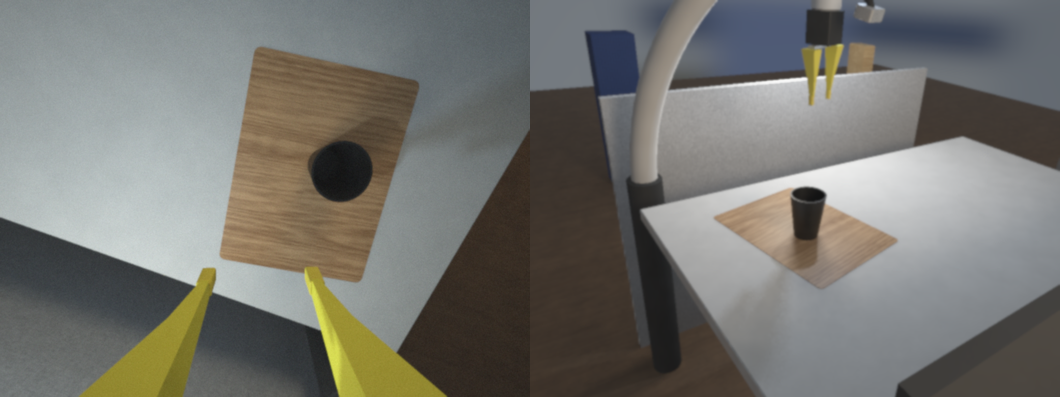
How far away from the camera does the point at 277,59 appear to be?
0.397 metres

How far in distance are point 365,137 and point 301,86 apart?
0.421 feet

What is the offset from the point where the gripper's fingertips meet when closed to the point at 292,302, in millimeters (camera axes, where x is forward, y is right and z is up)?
(303, 53, -137)

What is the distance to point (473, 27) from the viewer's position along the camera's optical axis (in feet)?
1.287

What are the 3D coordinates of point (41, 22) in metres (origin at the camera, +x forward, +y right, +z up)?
(0.384, -0.318, 0.252)

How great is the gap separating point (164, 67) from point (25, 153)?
26.0 cm

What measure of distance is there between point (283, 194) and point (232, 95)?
17.3cm

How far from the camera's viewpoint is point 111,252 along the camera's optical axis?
1.512 feet

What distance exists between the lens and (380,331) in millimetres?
501

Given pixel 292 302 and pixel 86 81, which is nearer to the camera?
pixel 86 81

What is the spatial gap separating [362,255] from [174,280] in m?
0.620

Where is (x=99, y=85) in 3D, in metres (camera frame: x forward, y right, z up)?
(0.403, -0.249, 0.169)

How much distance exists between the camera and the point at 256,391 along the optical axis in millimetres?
594

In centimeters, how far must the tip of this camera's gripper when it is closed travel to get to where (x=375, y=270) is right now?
36.0

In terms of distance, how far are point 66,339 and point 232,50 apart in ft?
2.053

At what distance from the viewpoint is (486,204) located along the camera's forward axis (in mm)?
1125

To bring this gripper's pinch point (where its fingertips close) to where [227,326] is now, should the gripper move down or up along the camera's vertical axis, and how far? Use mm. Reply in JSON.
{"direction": "down", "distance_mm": 306}

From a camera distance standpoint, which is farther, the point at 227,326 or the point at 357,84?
the point at 227,326

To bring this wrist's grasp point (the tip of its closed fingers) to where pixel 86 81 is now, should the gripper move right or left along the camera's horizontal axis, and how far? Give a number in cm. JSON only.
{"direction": "left", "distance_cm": 26.3}

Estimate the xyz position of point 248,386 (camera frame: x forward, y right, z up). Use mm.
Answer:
(600, -38, -418)

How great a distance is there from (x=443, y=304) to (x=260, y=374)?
1011mm

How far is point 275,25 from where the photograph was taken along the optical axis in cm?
38.9

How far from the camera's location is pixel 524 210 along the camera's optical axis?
1.133 meters

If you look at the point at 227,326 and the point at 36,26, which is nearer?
the point at 36,26

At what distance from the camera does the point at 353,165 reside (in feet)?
1.250
